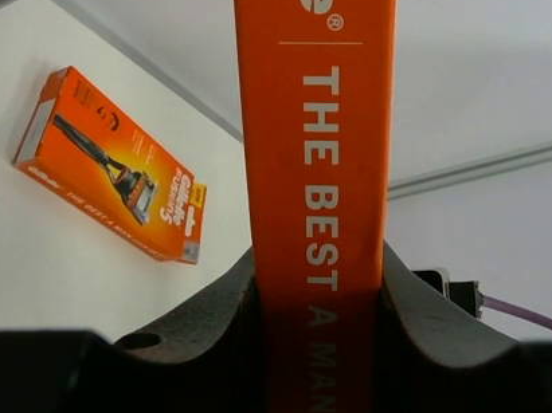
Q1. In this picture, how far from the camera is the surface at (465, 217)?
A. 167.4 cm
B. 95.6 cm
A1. B

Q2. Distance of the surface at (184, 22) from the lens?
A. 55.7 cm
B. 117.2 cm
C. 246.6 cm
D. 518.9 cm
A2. A

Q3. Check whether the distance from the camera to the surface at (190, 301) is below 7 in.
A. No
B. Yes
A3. B

